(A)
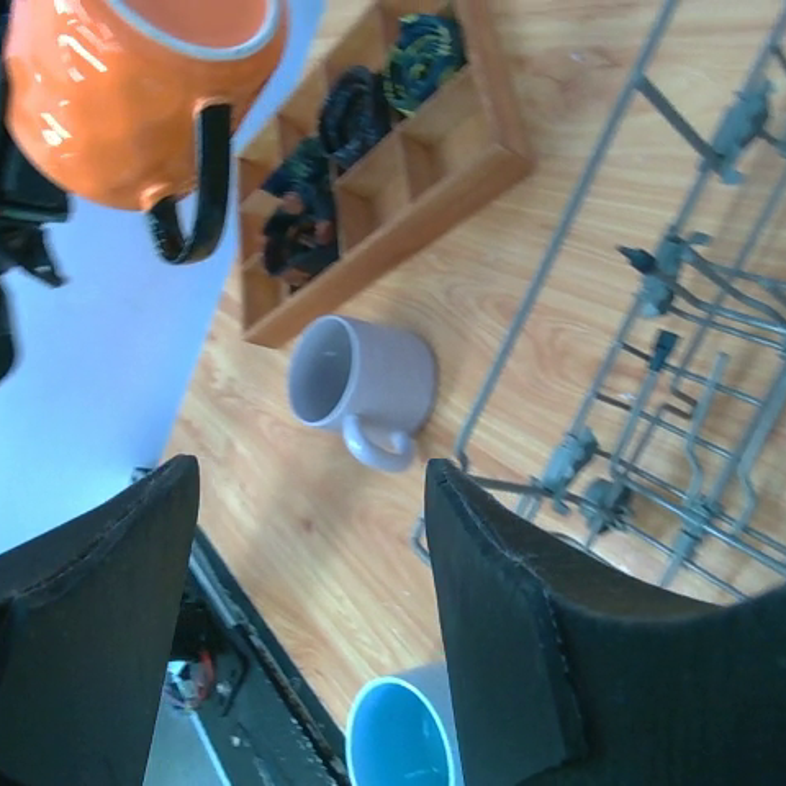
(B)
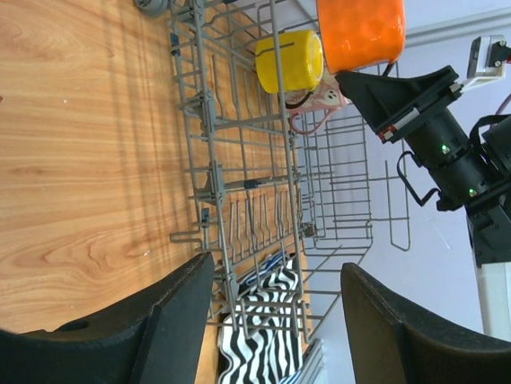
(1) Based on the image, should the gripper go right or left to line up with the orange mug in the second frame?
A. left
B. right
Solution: B
